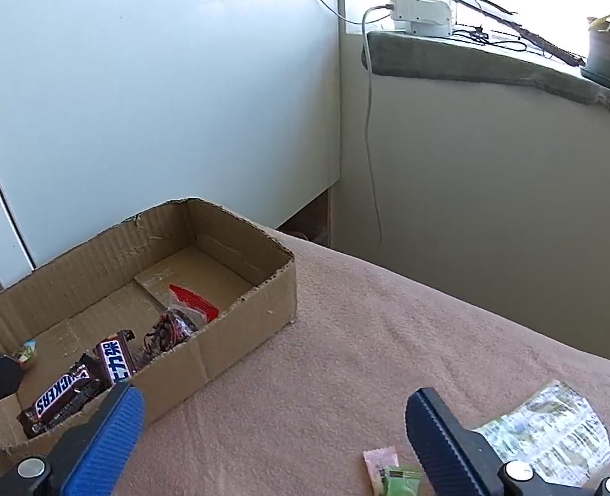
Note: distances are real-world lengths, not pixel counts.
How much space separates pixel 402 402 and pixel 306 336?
9.6 cm

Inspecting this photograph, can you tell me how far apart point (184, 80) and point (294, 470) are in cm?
41.3

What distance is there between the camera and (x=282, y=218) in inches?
26.98

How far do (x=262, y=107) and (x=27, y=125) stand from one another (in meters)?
0.346

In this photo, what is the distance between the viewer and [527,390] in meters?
0.254

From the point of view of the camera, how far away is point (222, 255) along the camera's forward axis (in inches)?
14.94

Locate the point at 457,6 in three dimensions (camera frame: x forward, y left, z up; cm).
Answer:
(99.3, -50.0, 77.9)

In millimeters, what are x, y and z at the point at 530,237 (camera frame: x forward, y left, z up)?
(613, -407, 29)

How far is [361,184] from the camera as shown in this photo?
2.558 ft

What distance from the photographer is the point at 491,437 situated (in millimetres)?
195

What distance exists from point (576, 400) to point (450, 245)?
526 millimetres

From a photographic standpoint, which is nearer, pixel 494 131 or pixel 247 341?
pixel 247 341

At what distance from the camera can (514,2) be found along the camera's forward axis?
3.043 feet

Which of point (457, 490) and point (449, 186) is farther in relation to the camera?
point (449, 186)

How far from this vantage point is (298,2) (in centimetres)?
52.6

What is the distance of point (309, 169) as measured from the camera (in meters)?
0.710

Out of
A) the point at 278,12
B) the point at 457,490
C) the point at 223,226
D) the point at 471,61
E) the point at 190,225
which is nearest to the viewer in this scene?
the point at 457,490

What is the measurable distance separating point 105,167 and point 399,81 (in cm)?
51.5

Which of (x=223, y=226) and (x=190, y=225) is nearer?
(x=223, y=226)

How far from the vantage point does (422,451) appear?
93 mm

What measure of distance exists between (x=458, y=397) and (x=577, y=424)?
0.314 feet

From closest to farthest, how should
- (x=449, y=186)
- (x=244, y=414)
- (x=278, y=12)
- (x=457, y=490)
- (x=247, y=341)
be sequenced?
1. (x=457, y=490)
2. (x=244, y=414)
3. (x=247, y=341)
4. (x=278, y=12)
5. (x=449, y=186)

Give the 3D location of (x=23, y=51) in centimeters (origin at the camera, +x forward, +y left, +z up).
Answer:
(23.6, 23.5, 18.0)
